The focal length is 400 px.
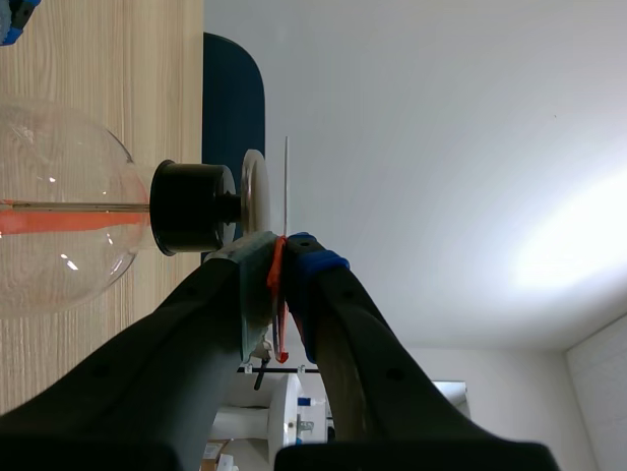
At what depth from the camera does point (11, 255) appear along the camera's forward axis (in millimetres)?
138

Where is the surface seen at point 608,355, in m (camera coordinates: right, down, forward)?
(1.639, 0.667, 2.152)

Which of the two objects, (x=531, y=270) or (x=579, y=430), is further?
(x=579, y=430)

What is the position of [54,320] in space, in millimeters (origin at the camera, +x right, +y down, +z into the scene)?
(-172, 57, 263)

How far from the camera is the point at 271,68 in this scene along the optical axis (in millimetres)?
1052

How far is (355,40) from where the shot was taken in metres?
0.98

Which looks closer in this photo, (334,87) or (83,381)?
(83,381)

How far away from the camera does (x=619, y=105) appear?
107.9 centimetres

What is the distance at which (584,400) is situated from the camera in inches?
91.68

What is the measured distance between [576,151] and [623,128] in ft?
0.42

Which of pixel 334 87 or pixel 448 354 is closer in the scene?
pixel 334 87

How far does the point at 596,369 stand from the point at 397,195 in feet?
5.97

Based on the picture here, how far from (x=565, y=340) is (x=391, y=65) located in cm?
218.8

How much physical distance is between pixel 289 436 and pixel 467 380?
117.7 cm

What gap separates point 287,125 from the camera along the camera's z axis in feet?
3.92

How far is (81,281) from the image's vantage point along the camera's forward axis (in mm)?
157

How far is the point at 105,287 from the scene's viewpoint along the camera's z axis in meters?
0.17

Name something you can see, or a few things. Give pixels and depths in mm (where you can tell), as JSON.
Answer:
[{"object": "clear glass flask", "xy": [48, 212]}, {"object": "black stopper", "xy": [191, 208], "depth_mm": 149}, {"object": "thin white disc", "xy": [286, 187]}]
